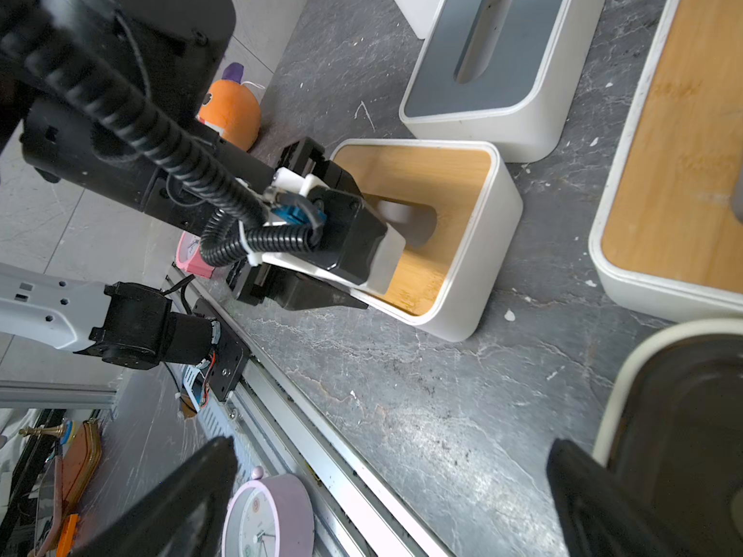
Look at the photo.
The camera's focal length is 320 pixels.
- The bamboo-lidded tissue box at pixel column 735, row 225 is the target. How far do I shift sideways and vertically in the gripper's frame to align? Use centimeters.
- 14.1 centimeters to the right; 4.3 centimeters up
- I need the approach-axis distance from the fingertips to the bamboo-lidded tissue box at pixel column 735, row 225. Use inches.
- about 2.7 inches
